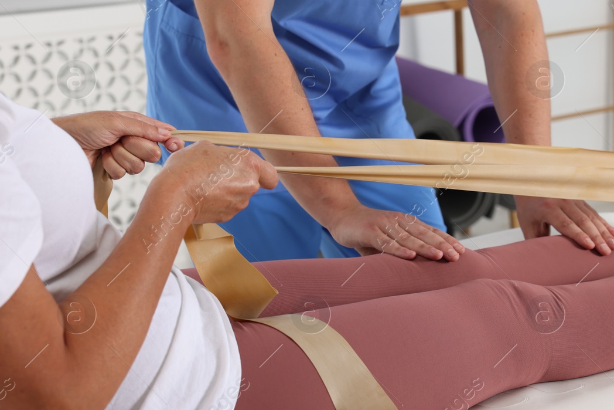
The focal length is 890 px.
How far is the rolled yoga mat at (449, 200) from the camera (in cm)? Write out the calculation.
Edge pixels: (404, 95), (455, 236)
Actual span ~ 42.5 cm
Apparent span = sqrt((455 - 404)**2 + (236 - 95)**2) = 150 px
Depth = focal length * actual span / apparent span = 890 * 42.5 / 150 = 252.2 cm
